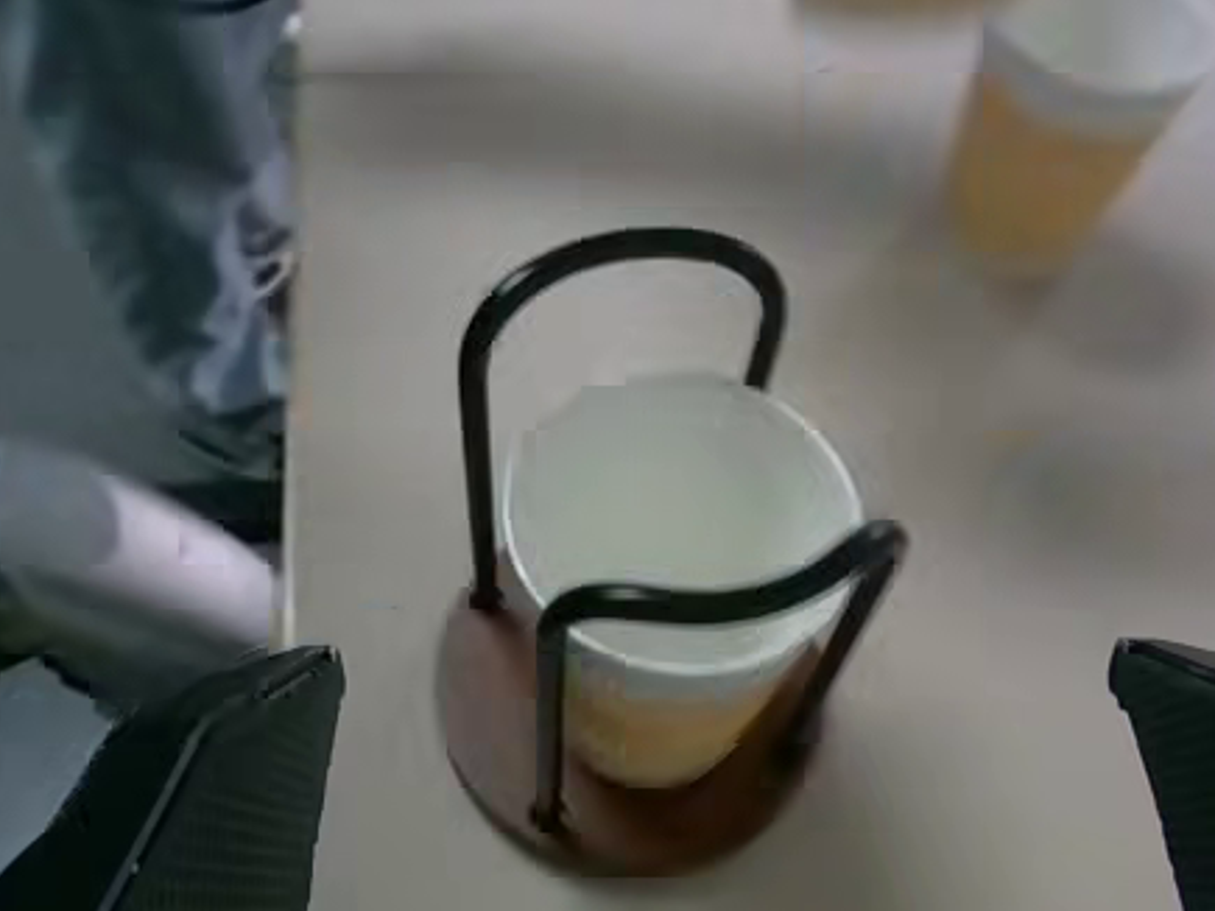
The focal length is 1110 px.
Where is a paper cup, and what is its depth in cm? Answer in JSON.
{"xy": [1101, 48], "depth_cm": 37.6}
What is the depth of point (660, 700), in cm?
22.8
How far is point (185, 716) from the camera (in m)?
0.077
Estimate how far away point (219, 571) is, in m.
0.518
